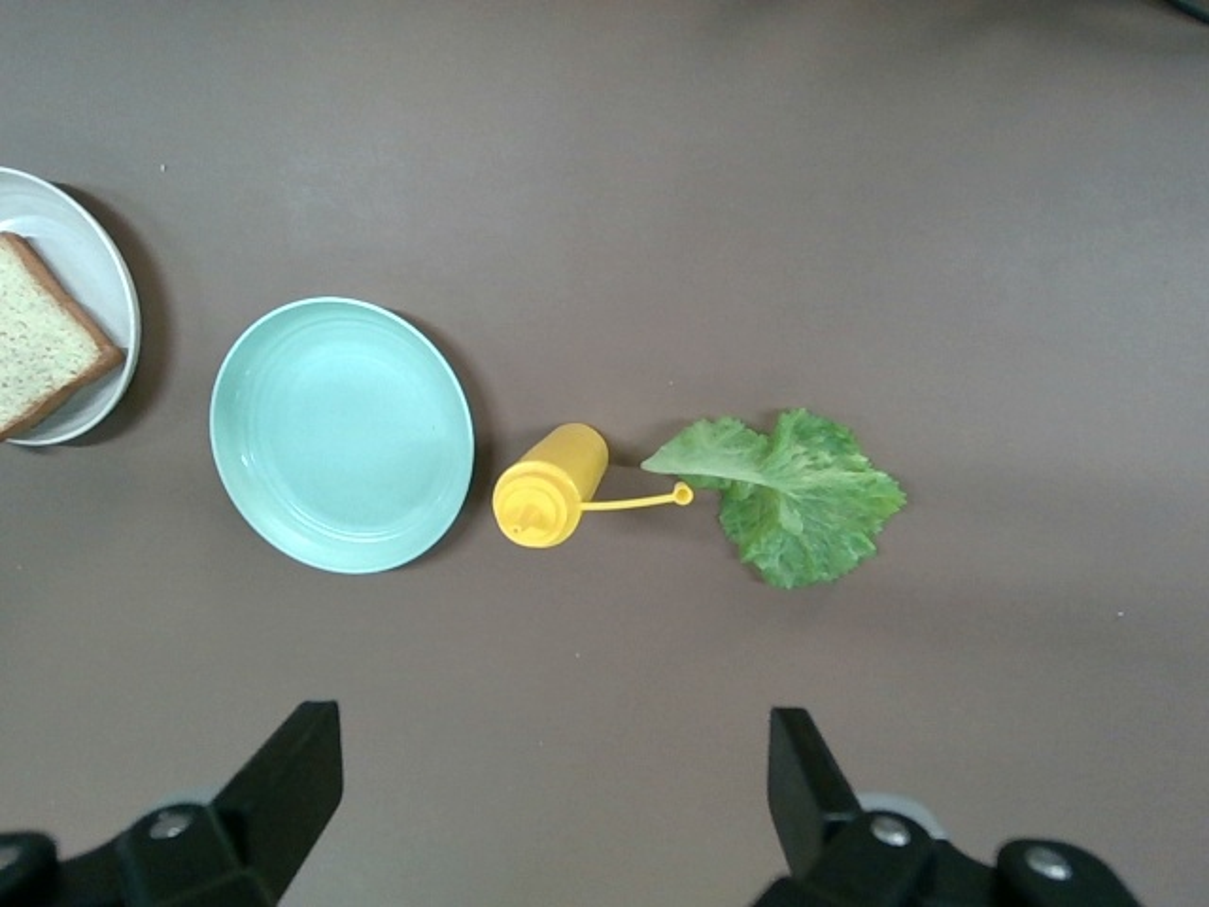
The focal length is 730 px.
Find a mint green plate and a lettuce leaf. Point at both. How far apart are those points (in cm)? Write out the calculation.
Mint green plate: pixel (342, 433), depth: about 53.7 cm
Lettuce leaf: pixel (803, 509), depth: about 49.1 cm
Offset in the image plane: about 33.1 cm
Depth offset = 53.7 - 49.1 = 4.6 cm
Total distance = sqrt(offset in the image plane^2 + depth offset^2) = sqrt(33.1^2 + 4.6^2) = 33.4 cm
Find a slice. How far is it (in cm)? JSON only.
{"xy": [57, 350], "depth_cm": 53.0}
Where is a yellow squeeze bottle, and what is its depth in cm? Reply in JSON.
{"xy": [543, 492], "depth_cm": 37.4}
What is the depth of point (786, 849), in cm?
13.2
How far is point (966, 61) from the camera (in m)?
0.441
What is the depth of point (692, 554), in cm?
52.7
